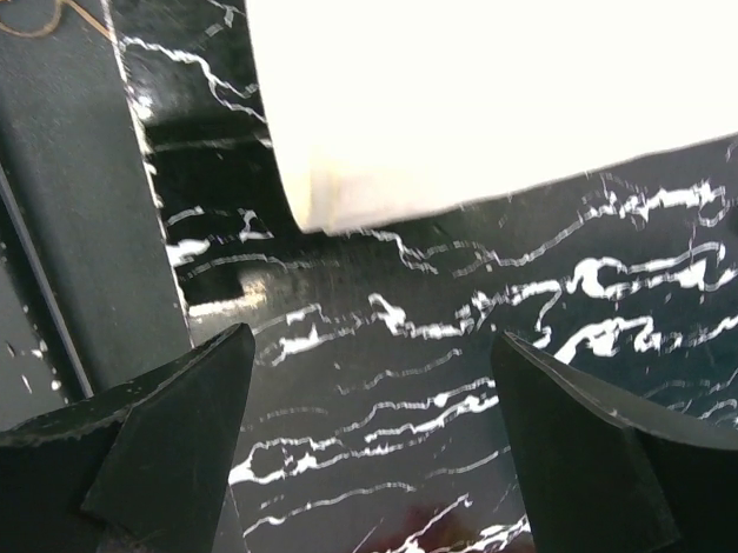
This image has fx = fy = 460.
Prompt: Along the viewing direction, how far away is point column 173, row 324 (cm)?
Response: 17.1 cm

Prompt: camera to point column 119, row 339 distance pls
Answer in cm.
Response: 16.5 cm

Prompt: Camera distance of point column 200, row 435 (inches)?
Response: 4.2 in

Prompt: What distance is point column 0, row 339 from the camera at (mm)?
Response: 144 mm

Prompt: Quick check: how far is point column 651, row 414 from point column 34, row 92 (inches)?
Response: 6.9 in

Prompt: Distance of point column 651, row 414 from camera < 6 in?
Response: yes

